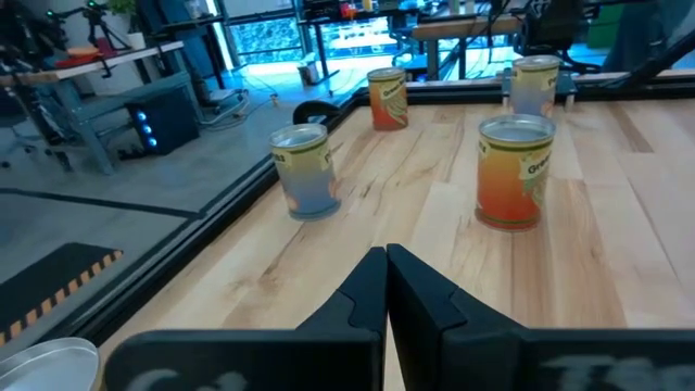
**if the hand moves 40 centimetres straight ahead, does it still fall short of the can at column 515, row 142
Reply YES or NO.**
NO

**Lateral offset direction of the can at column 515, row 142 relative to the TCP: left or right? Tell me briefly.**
Going by the photo, right.

